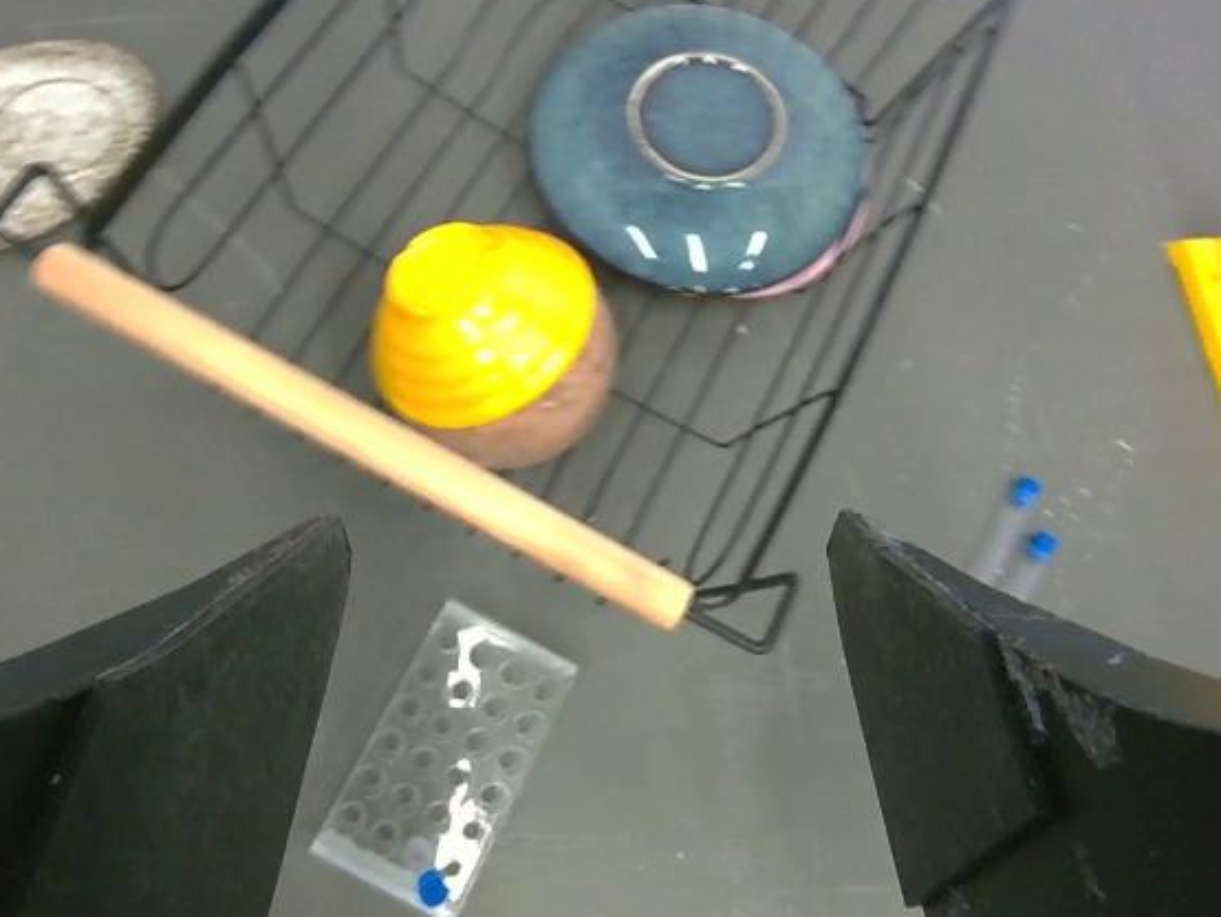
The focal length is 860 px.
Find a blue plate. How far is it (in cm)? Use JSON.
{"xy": [697, 144], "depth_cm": 50.7}
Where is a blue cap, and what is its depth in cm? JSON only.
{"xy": [433, 889], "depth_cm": 35.1}
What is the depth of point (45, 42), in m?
0.522
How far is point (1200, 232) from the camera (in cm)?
63.8
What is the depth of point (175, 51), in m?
0.537
